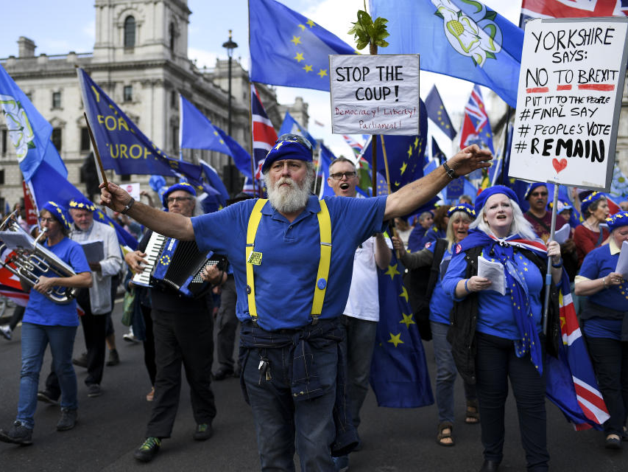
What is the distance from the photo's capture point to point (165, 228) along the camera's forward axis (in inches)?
119

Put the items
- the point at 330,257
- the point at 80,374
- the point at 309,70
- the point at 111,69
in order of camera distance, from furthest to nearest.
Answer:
the point at 111,69 → the point at 80,374 → the point at 309,70 → the point at 330,257

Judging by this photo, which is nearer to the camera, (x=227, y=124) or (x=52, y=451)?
(x=52, y=451)

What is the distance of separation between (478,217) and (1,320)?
367 inches

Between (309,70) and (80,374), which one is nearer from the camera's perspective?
(309,70)

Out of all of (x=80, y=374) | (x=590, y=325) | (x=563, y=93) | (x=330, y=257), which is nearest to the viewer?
(x=330, y=257)

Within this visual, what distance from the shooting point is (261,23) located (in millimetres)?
5950

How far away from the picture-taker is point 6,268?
17.4 feet

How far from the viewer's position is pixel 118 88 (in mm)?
58841

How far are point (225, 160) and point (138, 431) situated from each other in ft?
248

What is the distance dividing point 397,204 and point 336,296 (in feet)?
1.80

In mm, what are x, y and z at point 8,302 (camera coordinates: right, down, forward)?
(-6049, 1319, 11686)

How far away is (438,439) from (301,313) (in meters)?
2.59

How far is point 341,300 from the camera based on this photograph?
119 inches

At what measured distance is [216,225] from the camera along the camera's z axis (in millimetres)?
3078

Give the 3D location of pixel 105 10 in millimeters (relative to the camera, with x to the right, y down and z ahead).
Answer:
(-20837, -22492, 59272)

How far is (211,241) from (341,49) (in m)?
3.56

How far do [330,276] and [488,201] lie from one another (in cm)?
164

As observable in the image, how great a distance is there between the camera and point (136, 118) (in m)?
57.8

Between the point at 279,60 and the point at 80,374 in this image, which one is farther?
the point at 80,374

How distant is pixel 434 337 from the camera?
5326 millimetres

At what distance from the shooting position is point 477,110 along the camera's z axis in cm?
1368

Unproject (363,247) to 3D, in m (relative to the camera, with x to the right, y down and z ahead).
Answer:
(0.37, 0.09, 4.56)
